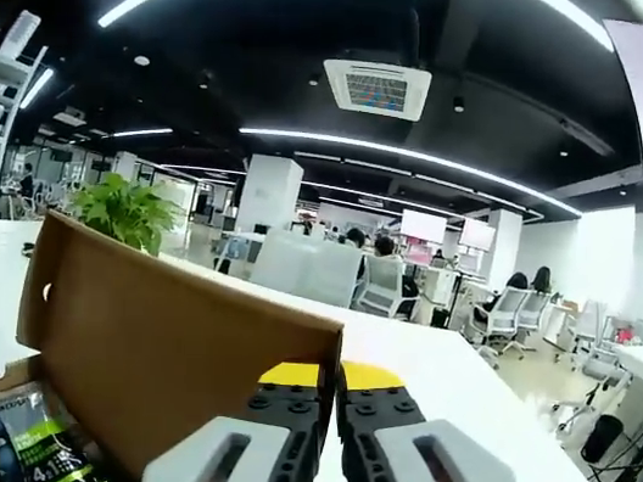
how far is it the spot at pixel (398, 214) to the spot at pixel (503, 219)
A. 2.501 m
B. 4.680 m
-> A
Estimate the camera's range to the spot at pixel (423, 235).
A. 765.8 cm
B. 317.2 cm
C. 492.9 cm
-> B
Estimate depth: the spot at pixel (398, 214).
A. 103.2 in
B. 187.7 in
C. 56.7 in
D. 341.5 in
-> B
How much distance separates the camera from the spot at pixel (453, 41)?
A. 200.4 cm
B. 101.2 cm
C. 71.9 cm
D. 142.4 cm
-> D
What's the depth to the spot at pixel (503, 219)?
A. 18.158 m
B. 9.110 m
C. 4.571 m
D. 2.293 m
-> C
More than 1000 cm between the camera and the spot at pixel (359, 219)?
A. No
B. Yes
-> A
